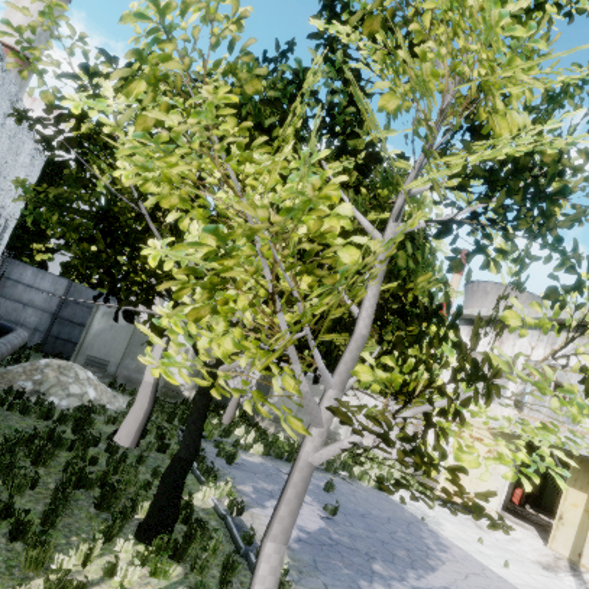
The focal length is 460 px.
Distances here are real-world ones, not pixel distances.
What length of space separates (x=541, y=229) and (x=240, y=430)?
17979mm

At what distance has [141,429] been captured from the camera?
13.3 m

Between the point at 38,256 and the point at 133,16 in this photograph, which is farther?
the point at 38,256

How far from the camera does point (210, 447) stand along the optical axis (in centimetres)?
1612

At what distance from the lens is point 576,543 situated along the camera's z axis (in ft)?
54.4

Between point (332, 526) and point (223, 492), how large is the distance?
320 centimetres

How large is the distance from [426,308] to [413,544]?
10635 millimetres

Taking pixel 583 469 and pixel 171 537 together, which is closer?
pixel 171 537

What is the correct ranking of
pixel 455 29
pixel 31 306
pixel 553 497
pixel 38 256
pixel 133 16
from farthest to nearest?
pixel 553 497
pixel 38 256
pixel 31 306
pixel 455 29
pixel 133 16

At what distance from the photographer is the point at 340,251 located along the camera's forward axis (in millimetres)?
4124

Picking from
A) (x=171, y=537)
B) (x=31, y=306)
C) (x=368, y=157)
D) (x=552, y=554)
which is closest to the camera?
(x=368, y=157)

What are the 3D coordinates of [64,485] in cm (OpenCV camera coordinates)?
(-400, 339, 835)

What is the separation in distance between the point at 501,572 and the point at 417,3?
50.1 ft

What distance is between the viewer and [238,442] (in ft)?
57.6

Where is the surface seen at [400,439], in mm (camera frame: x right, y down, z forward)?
(793, 1077, 3320)

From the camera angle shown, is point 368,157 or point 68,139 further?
point 68,139

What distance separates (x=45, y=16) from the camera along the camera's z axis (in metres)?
5.61

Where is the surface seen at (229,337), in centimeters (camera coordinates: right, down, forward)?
(-52, 37, 386)

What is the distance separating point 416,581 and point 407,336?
363 inches

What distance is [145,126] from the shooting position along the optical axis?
3.02 meters

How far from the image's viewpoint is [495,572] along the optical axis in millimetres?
13229

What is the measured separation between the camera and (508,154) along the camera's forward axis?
145 inches

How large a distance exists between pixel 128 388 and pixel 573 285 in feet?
67.8
